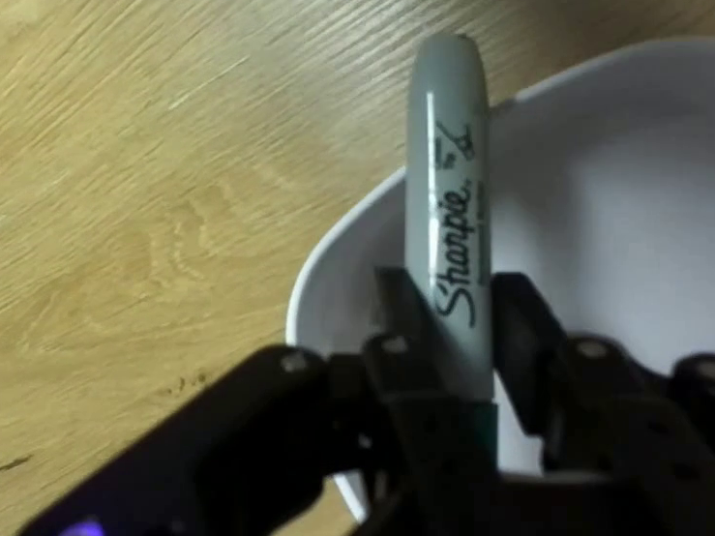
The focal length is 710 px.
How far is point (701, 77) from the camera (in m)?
0.202
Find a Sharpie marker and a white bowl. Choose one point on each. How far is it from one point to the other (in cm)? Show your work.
Sharpie marker: at (447, 102), depth ≈ 16.6 cm
White bowl: at (705, 195), depth ≈ 24.1 cm
Gap in the image plane ≈ 10.3 cm
Depth gap = 24.1 − 16.6 = 7.5 cm
Distance = √(gap in the image plane² + depth gap²) = √(10.3² + 7.5²) = 12.7 cm
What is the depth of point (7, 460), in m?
0.358
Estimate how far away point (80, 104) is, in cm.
32.1
